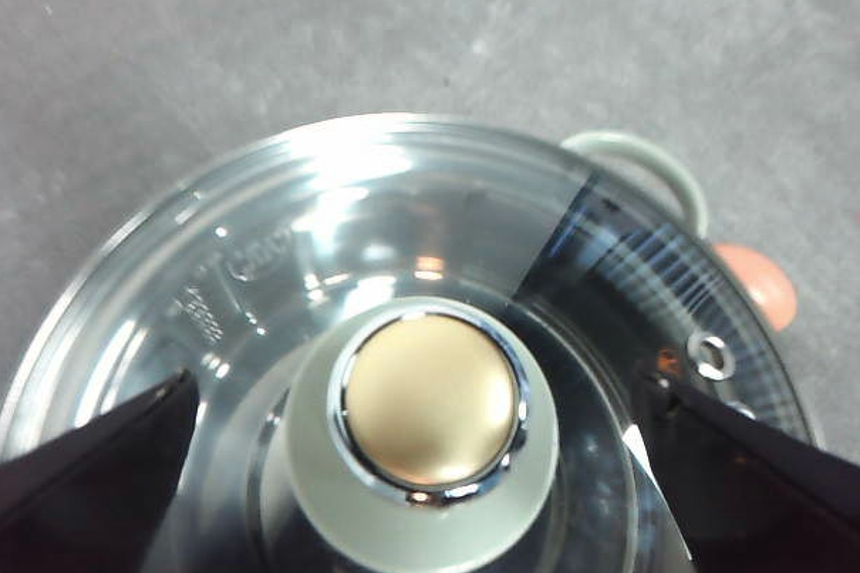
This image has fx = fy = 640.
Prompt: I need the distance from the fingertips to the egg.
Response: Roughly 0.280 m.

Prompt: Relative to the TCP, is the pot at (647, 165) off to the right?
Response: yep

Prompt: In the wrist cam, what up/down offset separates the end effector's pointing axis from the pot?
Response: A correction of 0.014 m up.

Prompt: how far in front of the tool tip is the pot, along the approach
Response: The pot: 0.155 m.

